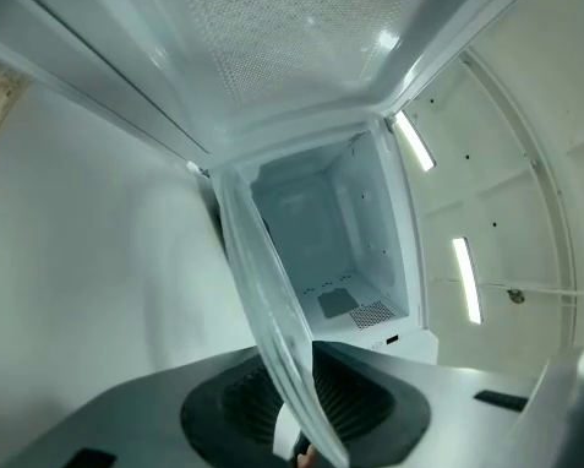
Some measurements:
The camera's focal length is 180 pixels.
- So how far away from us is the surface at (355,107) in this picture?
- 16.0cm
- So how far away from us is the surface at (201,88) in this picture?
- 9.5cm
- So how far away from us is the surface at (175,152) in this picture?
- 13.8cm
- So how far away from us is the surface at (447,202) in this picture?
- 265.1cm
- So how far away from us is the surface at (285,229) in this picture?
- 46.5cm
- So how far away from us is the surface at (269,196) in this picture?
- 45.2cm
- Kindly provide the distance between the surface at (269,196) and the surface at (447,202).
- 357.9cm
- Give the depth of the surface at (391,339) relative to the camera.
- 24.3cm
